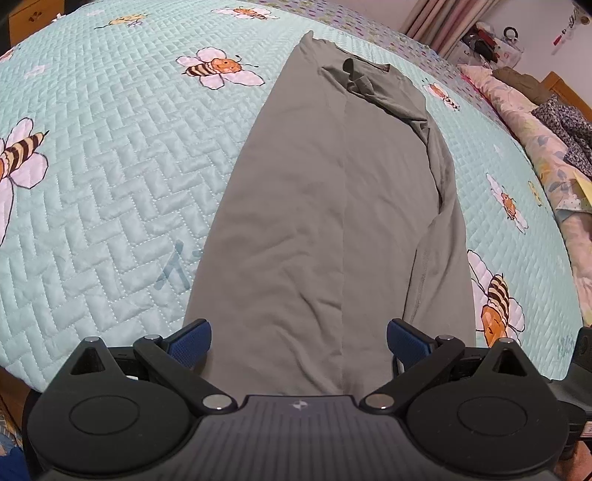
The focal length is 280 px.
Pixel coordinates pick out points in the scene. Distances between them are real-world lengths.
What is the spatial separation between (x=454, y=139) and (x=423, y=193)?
0.923ft

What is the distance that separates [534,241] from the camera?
42.4 cm

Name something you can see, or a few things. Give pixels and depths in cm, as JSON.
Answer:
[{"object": "mint quilted cover", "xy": [111, 167], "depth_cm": 18.9}, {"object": "olive-grey long-sleeved garment", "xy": [333, 207], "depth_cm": 24.4}]

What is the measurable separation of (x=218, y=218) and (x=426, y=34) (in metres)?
2.488

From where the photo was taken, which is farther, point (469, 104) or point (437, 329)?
point (469, 104)

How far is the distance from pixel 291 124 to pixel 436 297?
0.767 feet

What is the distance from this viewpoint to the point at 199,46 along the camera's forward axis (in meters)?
0.329

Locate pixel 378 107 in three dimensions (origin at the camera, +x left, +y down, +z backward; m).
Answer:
(-0.127, -0.239, -0.390)

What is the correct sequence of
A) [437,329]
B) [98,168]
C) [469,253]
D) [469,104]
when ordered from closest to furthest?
[98,168], [437,329], [469,253], [469,104]

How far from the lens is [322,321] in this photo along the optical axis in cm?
19.2

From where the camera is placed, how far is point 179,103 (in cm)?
25.0

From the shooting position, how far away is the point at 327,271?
0.212m

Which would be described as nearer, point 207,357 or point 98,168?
point 207,357

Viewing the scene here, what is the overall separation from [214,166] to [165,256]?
93mm

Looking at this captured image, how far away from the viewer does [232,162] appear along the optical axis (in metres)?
0.233

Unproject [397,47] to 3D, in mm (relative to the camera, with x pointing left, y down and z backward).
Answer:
(-375, -803, -795)

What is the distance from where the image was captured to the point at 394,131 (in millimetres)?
365

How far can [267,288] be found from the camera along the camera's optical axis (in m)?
0.191
